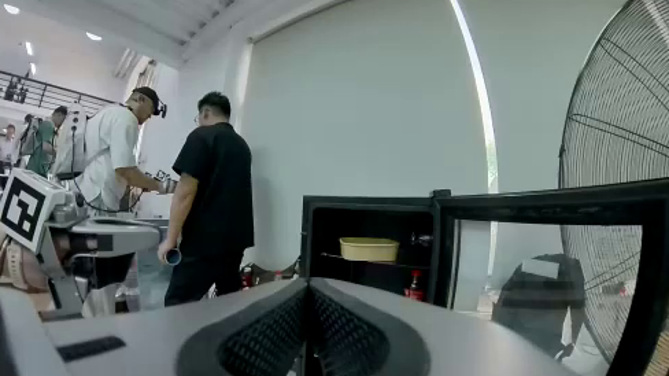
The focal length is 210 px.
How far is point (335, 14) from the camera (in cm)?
132.4
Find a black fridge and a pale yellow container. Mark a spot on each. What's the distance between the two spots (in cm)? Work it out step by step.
Black fridge: at (310, 236), depth ≈ 58.0 cm
Pale yellow container: at (369, 247), depth ≈ 53.7 cm
Offset in the image plane ≈ 16.2 cm
Depth offset = 58.0 − 53.7 = 4.3 cm
Straight-line distance = √(offset in the image plane² + depth offset²) = √(16.2² + 4.3²) = 16.8 cm
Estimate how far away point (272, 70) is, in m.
1.607
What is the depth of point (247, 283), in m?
1.233
